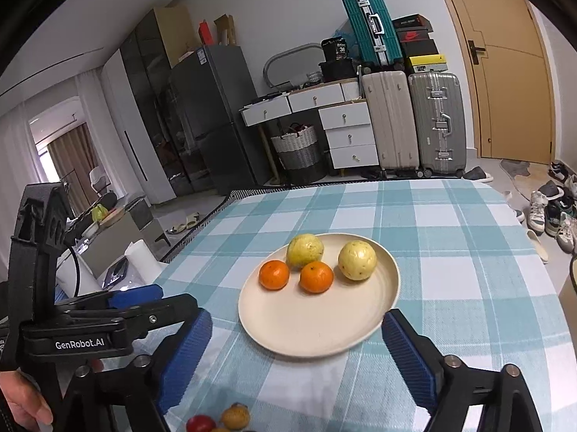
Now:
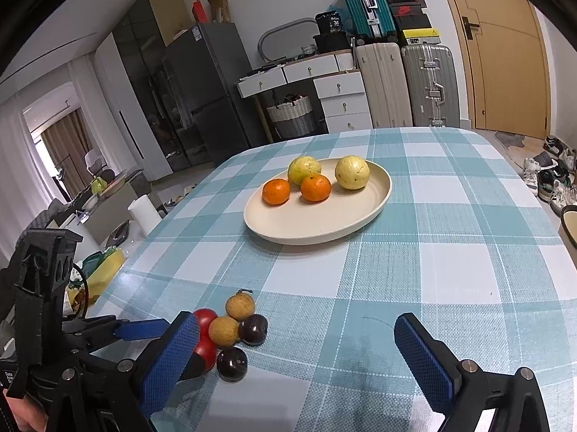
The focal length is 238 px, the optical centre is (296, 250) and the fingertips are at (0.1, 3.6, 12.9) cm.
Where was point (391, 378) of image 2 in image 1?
out of view
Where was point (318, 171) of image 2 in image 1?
[320, 254]
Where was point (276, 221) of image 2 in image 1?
[272, 316]
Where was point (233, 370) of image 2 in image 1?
out of view
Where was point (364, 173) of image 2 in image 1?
[371, 266]
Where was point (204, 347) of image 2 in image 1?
out of view
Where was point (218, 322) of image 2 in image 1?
out of view
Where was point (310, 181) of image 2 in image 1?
[311, 272]
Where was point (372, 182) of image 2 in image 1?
[379, 269]
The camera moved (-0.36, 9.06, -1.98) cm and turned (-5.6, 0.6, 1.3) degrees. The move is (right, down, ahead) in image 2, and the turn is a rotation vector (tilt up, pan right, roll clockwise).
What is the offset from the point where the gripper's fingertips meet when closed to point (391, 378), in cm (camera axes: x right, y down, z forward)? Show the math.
Match in image 1: out of view, so can't triangulate
Estimated depth ≈ 14.1 cm
Right of the camera ≈ 6.7 cm
Down from the camera ≈ 9.1 cm
From the fingertips = (right, down, depth) - fingertips = (6.7, 9.1, 14.1) - (0.1, 3.6, 12.9) = (6.6, 5.5, 1.2) cm
Between the fingers? no
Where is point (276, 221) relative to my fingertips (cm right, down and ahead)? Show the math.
Match in image 1: (272, 316)
Lens distortion: small
With the camera's turn undone = (272, 316) rotated by (5.6, -0.6, -1.3) degrees = (271, 292)
Shift in y = 292 - 221 = 71 px
Pixels from centre = 292 - 250 = 42 px
Depth = (focal length * move down - pixels from centre * move ahead) / shift = (238 * 9.06 - 42 * (-1.98)) / 71 = (2156.28 - (-83.16)) / 71 = 2239.44 / 71 = 31.5 cm
Right of the camera = (x - centre x) * depth / focal length = (276 - 296) * 31.5 / 238 = -2.6 cm
Down from the camera = (y - centre y) * depth / focal length = (221 - 250) * 31.5 / 238 = -3.8 cm
From the fingertips = (right, down, depth) - fingertips = (-2.6, -3.8, 31.5) - (0.1, 3.6, 12.9) = (-2.7, -7.4, 18.6) cm
Between the fingers? no
